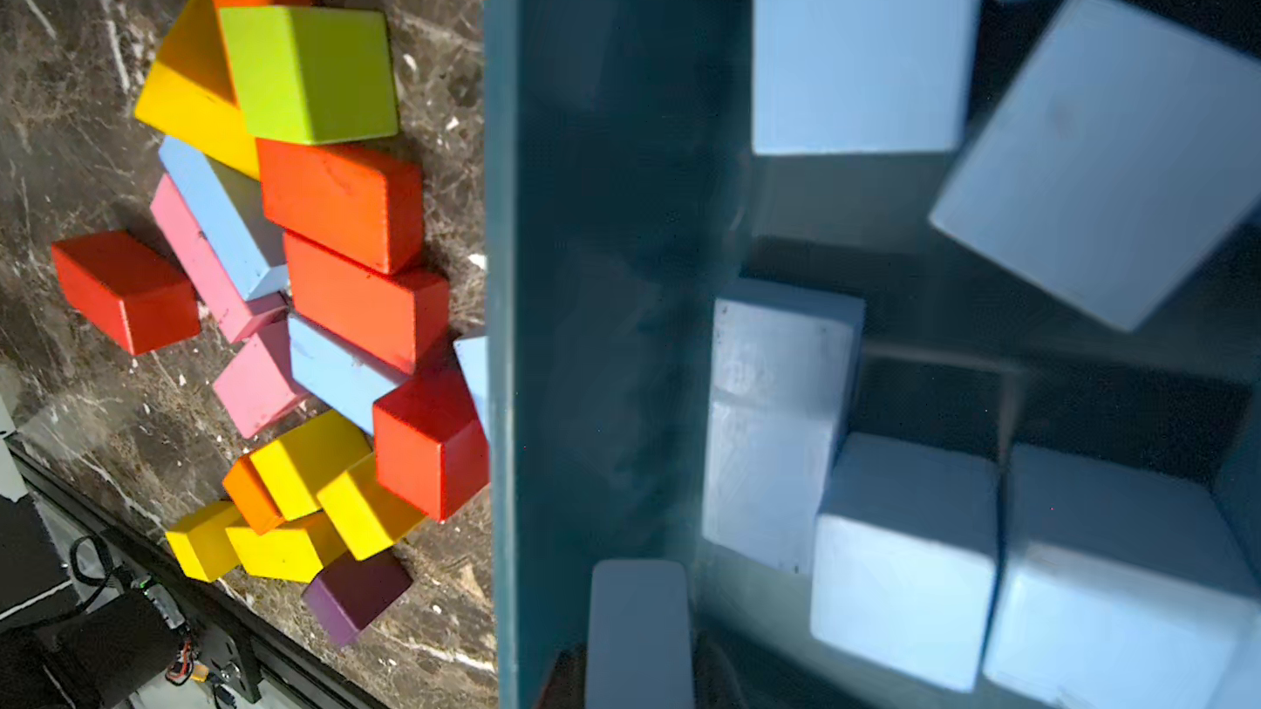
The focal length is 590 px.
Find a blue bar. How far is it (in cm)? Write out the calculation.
Position in the image: (639, 675)
Edge pixels: (583, 705), (694, 705)
Size in the image = 694 - 583 = 111 px
Physical size ≈ 1.3 cm
Depth = focal length × physical size / size in the image = 590 × 1.3 / 111 = 6.9 cm
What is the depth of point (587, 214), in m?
0.09
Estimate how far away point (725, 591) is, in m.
0.17
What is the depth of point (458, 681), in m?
0.28
